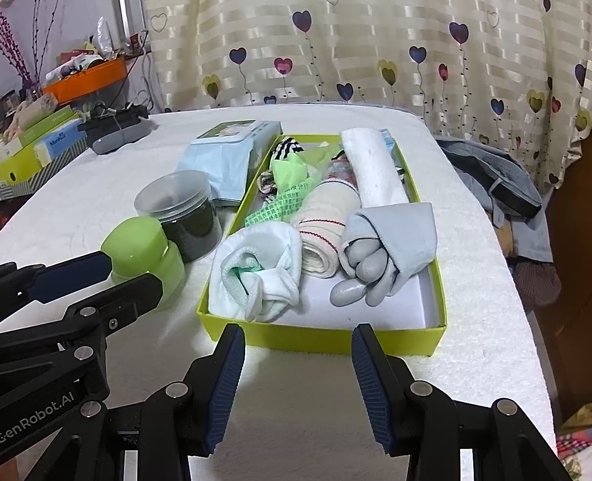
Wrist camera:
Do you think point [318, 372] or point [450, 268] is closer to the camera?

point [318, 372]

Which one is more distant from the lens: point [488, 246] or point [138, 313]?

point [488, 246]

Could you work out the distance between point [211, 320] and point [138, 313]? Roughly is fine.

about 54 millimetres

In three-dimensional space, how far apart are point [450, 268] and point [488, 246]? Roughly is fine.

about 59 millimetres

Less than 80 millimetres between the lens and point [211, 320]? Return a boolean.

false

